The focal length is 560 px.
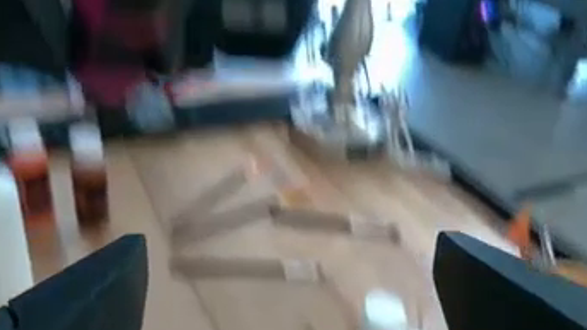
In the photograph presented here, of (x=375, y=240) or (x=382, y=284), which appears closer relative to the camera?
(x=382, y=284)

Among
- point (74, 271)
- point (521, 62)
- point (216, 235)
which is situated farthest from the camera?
point (521, 62)

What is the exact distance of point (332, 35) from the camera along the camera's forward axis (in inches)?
27.05

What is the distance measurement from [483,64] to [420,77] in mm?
582

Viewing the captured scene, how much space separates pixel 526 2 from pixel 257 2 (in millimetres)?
3724

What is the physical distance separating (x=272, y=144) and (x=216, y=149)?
75mm

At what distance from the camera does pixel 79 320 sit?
2.80 inches

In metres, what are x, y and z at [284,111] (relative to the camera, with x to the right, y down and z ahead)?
(-0.014, -0.075, 0.796)

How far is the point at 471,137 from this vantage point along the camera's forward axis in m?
2.742

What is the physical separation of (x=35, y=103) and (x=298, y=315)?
50.5cm

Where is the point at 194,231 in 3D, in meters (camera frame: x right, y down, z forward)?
(-0.100, 0.067, 0.553)

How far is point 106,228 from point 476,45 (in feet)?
11.259

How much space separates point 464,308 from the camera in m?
0.098

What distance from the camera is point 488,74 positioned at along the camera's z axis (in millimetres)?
3563

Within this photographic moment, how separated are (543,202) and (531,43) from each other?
179.2 cm

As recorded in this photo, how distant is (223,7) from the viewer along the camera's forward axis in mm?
250

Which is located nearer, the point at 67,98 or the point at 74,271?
the point at 74,271

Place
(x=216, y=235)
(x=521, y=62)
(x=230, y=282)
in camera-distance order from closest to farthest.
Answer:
(x=230, y=282) → (x=216, y=235) → (x=521, y=62)

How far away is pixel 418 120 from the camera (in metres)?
2.842

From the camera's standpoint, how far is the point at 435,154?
0.715m

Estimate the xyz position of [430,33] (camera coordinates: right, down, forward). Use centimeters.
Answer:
(88.8, -86.3, 372.3)

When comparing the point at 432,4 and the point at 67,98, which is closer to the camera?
the point at 67,98

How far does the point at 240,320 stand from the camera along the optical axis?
0.458 m
